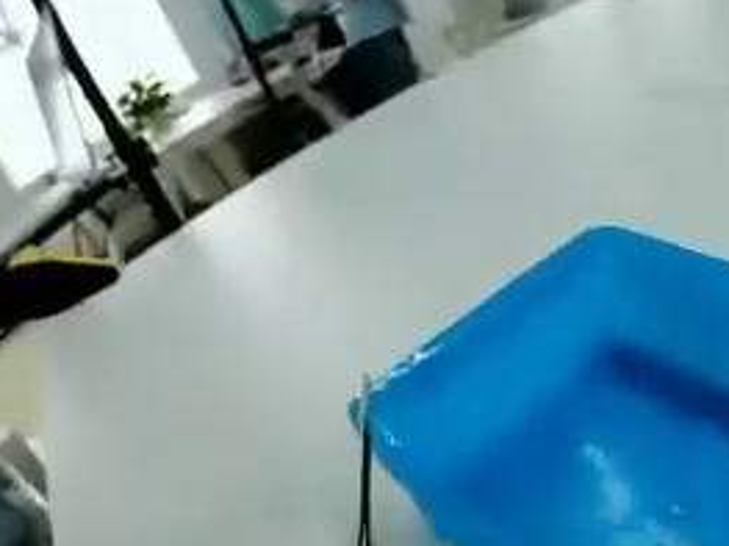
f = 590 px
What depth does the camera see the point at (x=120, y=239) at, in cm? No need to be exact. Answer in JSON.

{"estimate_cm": 207}

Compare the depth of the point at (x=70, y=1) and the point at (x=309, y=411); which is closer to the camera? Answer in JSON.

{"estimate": "point at (x=309, y=411)"}

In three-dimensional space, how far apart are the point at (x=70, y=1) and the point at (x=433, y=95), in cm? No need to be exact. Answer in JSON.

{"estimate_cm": 368}

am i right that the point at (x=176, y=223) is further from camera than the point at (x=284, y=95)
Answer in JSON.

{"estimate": false}

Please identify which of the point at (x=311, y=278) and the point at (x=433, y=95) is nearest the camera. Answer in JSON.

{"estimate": "point at (x=311, y=278)"}

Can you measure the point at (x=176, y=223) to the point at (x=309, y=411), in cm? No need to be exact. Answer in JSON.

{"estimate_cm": 72}

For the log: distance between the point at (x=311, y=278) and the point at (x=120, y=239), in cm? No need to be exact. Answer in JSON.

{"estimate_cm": 187}

